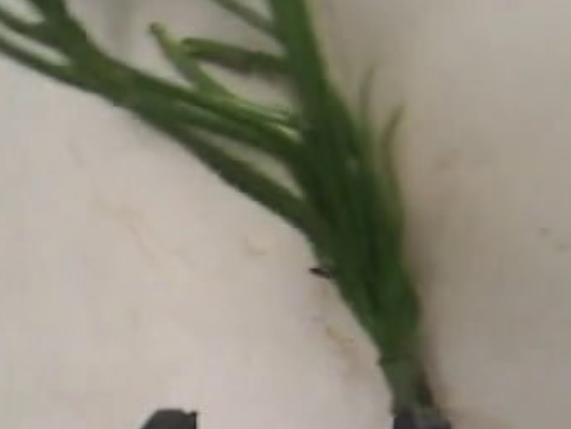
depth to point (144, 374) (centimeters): 23.5
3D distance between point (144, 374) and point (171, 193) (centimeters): 5.3
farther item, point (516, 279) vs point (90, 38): point (90, 38)
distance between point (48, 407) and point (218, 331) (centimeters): 6.3
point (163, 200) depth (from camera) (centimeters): 22.5
